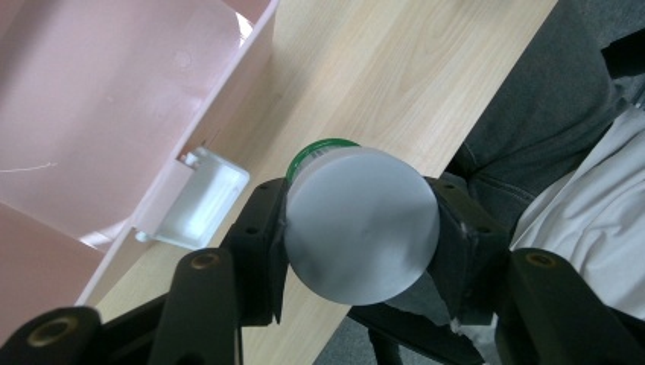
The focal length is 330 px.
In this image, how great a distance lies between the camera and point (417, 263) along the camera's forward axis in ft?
0.30

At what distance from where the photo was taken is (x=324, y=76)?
10.08 inches

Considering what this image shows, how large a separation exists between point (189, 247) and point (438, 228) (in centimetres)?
11.4

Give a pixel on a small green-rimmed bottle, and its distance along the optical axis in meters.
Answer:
(358, 228), 0.088 meters

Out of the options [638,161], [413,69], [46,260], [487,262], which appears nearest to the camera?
[487,262]

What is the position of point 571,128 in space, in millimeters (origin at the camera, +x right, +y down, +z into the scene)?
(279, -61, 367)

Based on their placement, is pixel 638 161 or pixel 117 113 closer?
pixel 117 113

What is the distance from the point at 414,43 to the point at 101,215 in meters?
0.28

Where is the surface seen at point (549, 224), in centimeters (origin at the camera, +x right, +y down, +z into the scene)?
(24.2, 4.4, 34.9)

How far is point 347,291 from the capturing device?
0.09 m

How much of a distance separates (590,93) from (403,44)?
9.81 inches

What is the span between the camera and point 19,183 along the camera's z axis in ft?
0.75

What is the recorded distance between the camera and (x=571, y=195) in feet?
1.15

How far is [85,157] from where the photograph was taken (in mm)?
234

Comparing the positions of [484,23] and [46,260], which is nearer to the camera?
[46,260]

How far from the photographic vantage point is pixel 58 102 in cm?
22.5

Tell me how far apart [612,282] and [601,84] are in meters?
0.21

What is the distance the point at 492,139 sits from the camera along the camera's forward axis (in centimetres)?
39.4
